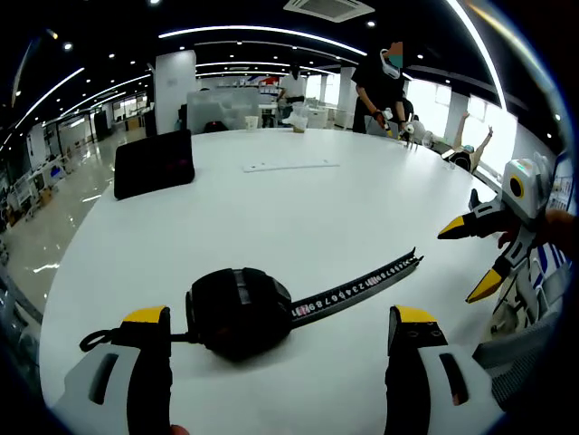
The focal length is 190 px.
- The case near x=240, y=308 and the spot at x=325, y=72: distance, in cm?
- About 738.4 cm.
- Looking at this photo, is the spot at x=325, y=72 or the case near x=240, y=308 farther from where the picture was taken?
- I think the spot at x=325, y=72.
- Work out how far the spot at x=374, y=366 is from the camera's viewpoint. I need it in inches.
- It's 5.5 in away.
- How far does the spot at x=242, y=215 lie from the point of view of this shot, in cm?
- It's about 33.0 cm away.
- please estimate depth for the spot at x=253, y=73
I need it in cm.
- The spot at x=253, y=73 sits about 522.7 cm away.
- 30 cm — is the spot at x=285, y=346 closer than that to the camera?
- yes
